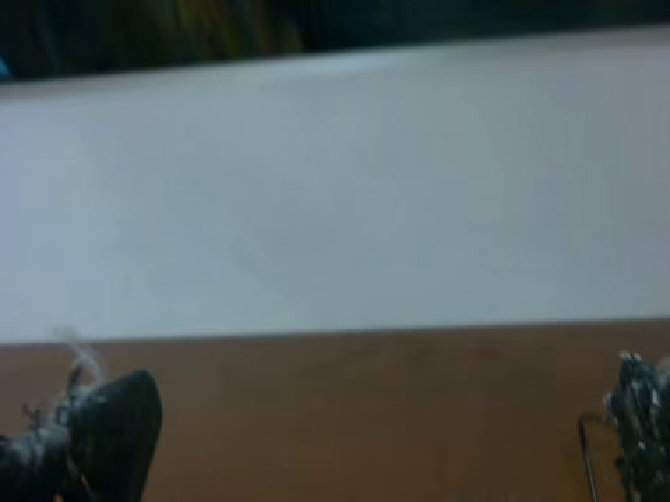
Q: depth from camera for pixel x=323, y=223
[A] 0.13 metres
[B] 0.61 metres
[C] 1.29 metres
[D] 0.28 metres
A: B
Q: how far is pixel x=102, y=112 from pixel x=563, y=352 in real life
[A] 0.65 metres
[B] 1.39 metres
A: A
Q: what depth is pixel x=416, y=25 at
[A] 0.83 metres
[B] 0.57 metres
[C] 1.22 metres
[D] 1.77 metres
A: B
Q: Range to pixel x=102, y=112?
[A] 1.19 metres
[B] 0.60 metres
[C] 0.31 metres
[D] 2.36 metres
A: B
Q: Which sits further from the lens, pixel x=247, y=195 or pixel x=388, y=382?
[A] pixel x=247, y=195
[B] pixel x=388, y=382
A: A
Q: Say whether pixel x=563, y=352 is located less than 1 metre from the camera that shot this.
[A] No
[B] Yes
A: B
